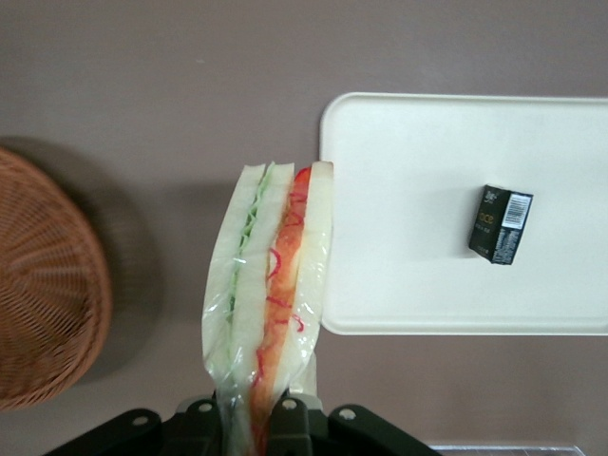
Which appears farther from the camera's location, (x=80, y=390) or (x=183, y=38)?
(x=80, y=390)

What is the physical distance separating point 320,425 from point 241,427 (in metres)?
0.02

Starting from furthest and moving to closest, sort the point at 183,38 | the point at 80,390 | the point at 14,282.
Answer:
1. the point at 80,390
2. the point at 14,282
3. the point at 183,38

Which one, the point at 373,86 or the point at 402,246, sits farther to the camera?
the point at 402,246

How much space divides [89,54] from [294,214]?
0.34 m

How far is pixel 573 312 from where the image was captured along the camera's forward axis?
1.433 ft

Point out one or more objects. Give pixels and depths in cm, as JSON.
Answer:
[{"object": "sandwich", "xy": [270, 284], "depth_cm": 13.8}, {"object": "reddish-brown wicker basket", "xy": [42, 295], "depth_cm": 40.6}]

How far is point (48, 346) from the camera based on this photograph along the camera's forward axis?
0.42 metres

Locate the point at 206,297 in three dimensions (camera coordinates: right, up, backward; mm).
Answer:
(-38, -25, -141)

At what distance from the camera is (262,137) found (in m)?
0.39

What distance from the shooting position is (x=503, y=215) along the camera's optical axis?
0.36 meters

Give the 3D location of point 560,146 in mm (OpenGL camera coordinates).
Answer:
(271, 92, -391)

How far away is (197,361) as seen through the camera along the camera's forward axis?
44.6 cm

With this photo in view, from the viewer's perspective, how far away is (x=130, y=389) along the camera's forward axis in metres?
0.45

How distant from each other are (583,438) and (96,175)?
68.0cm

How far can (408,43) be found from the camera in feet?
1.20

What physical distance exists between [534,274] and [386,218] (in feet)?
0.62

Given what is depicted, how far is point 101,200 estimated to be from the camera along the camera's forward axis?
0.40 m
